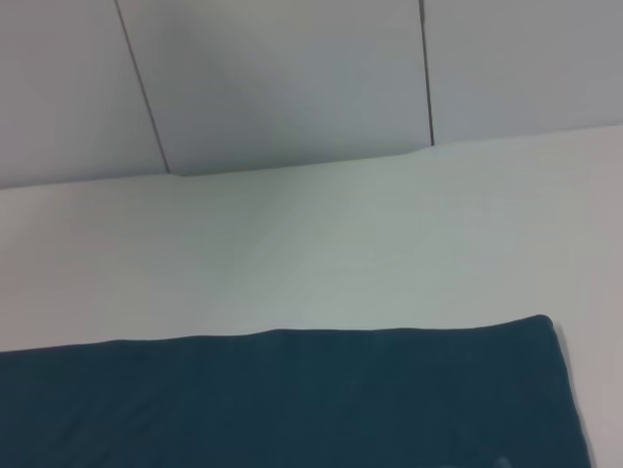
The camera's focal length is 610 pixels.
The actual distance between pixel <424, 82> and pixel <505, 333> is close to 40.3 centimeters.
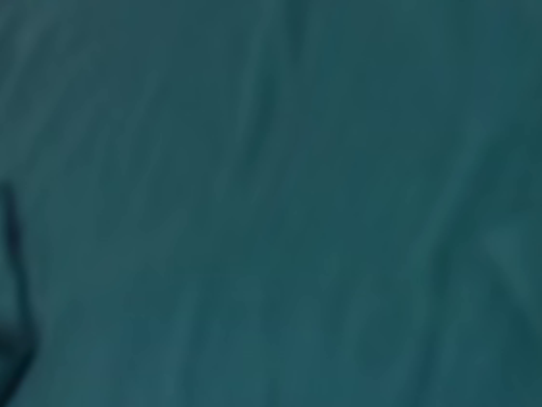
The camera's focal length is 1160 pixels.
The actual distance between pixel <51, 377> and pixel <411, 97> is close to 18.2 centimeters.
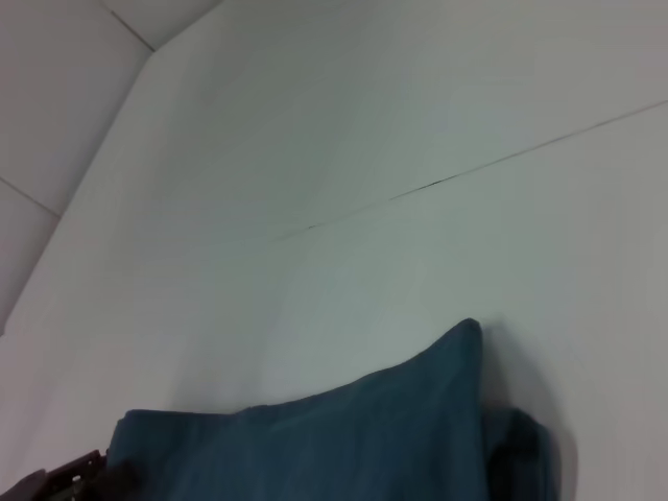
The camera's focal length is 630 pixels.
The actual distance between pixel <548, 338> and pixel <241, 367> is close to 23.3 centimeters.
